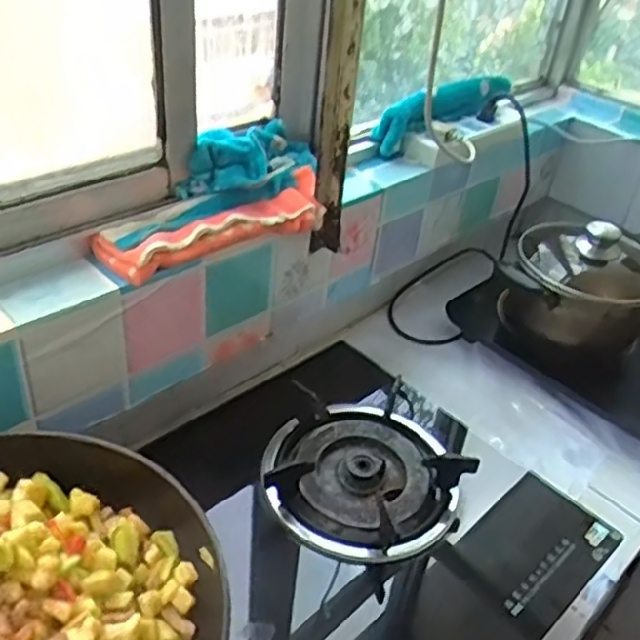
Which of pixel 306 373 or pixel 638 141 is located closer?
pixel 306 373

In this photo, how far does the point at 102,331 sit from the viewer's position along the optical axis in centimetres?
66.4

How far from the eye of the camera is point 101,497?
0.557 m

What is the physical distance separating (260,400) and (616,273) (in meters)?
0.584

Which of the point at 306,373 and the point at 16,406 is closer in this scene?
the point at 16,406

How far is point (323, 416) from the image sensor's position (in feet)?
2.499

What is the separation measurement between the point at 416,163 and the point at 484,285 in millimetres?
293

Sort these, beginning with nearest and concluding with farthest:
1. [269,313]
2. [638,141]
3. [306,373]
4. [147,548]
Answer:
1. [147,548]
2. [269,313]
3. [306,373]
4. [638,141]

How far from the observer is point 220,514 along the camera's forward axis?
1.423m

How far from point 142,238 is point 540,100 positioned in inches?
40.68

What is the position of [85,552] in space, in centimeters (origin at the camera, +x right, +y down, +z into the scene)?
(-17.1, 17.0, 49.6)

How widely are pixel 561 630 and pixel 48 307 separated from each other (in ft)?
1.997

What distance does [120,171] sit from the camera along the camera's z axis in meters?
0.692

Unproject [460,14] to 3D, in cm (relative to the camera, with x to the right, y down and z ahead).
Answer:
(21.3, -46.3, 102.8)

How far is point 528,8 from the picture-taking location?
1.205 meters

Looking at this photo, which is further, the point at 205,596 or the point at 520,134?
the point at 520,134

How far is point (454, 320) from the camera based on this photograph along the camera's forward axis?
1122 millimetres

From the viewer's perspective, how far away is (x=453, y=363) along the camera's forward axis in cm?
108.2

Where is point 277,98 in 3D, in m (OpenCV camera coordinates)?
(-0.053, -0.276, 0.845)

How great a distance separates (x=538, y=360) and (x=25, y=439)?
758 millimetres

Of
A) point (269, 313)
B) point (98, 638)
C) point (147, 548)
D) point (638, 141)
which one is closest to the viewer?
point (98, 638)

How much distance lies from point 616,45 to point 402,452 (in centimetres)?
98.9

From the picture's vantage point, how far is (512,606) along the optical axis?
64.1 cm
